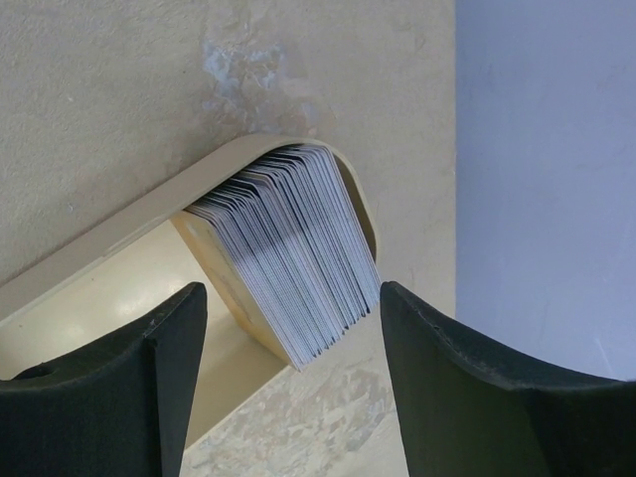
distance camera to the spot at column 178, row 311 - 0.11 m
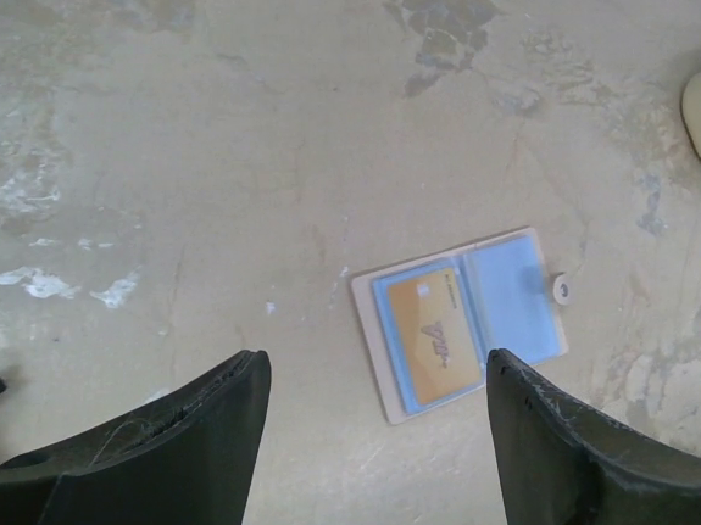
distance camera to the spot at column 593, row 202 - 0.42 m
